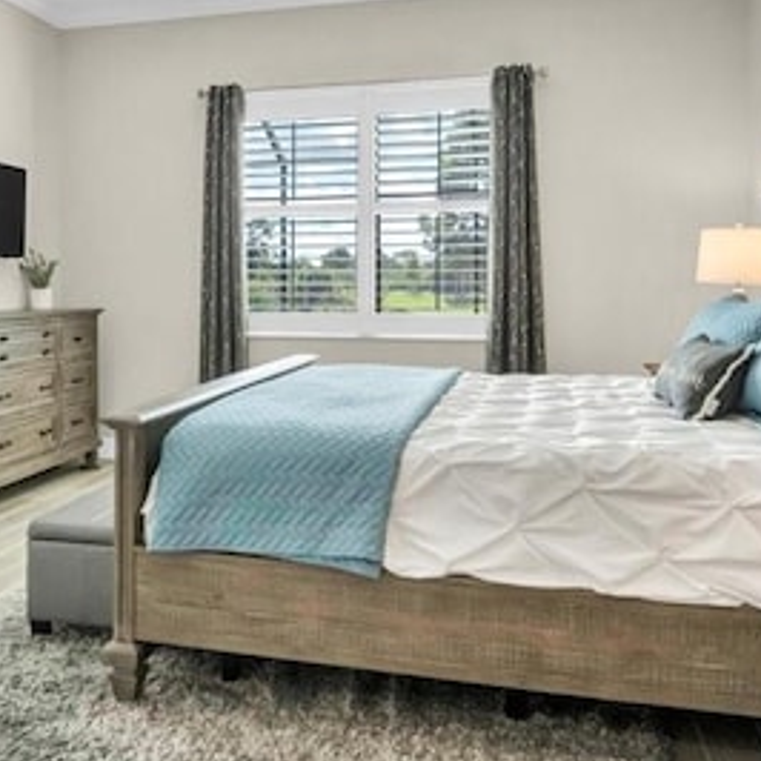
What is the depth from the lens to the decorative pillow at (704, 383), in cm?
263.5
